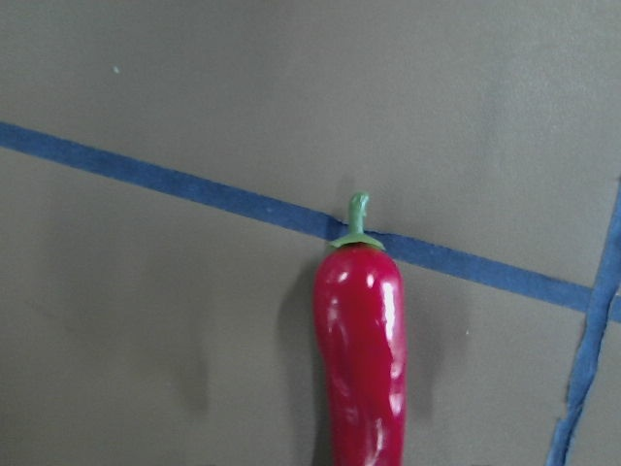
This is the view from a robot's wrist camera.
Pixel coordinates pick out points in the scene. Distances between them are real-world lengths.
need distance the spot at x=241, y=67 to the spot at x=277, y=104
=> 0.8 in
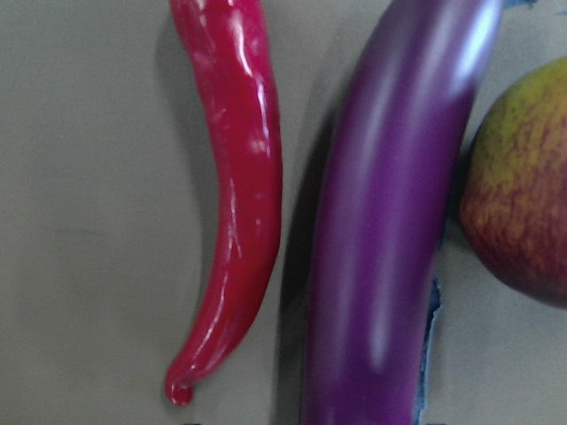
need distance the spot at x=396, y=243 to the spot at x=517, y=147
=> 1.7 in
